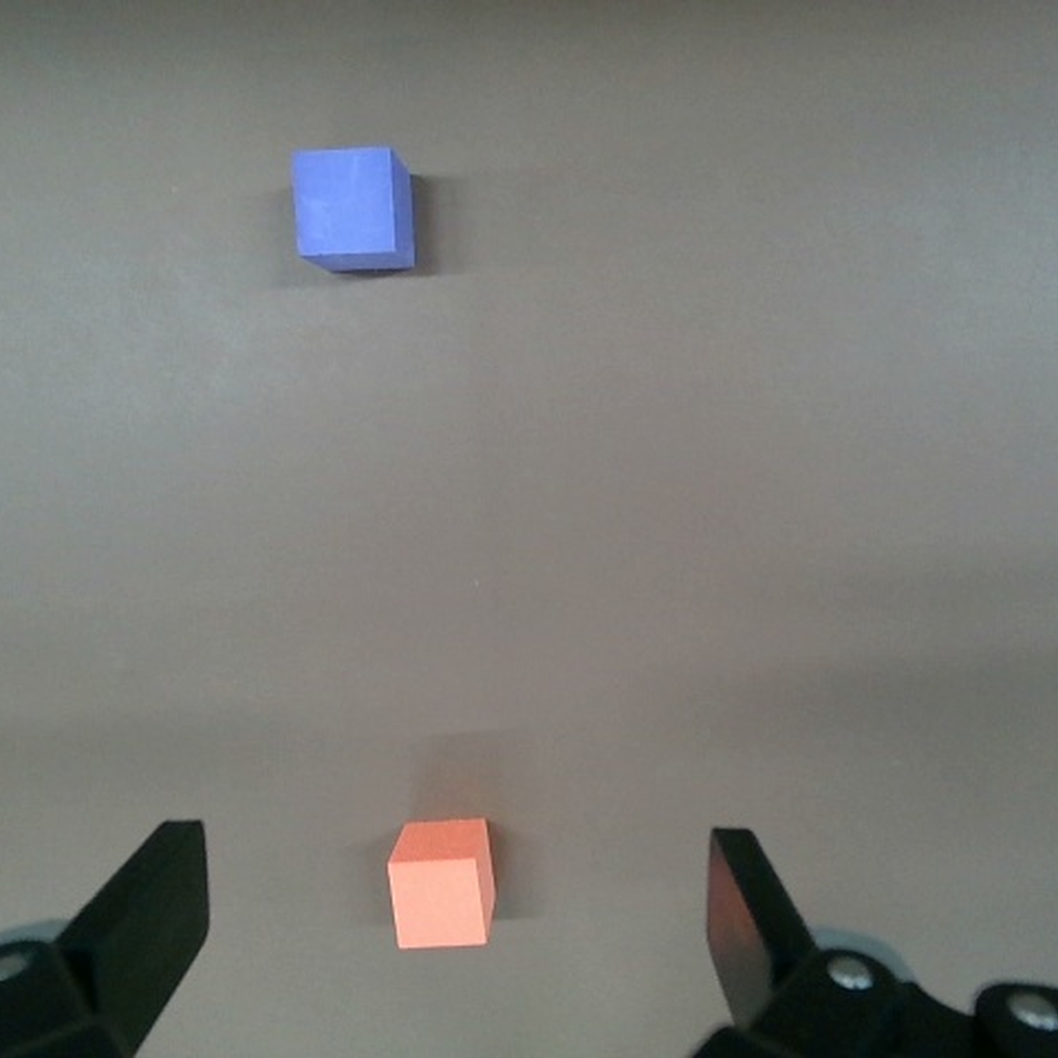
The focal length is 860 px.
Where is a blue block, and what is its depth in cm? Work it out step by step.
Pixel: (351, 188)
Endpoints: (295, 213), (411, 205)
Apparent span = sqrt((411 - 295)^2 + (213 - 205)^2) = 116 px
Real span: about 7.1 cm
Distance = focal length * real span / apparent span = 860 * 7.1 / 116 = 52.6 cm
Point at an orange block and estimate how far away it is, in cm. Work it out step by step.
Pixel: (439, 865)
Endpoints: (437, 823), (445, 946)
Apparent span = sqrt((445 - 437)^2 + (946 - 823)^2) = 123 px
Real span: about 8.1 cm
Distance = focal length * real span / apparent span = 860 * 8.1 / 123 = 56.6 cm
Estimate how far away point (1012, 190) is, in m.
0.535
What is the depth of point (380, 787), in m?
0.624
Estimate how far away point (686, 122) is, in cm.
54.1
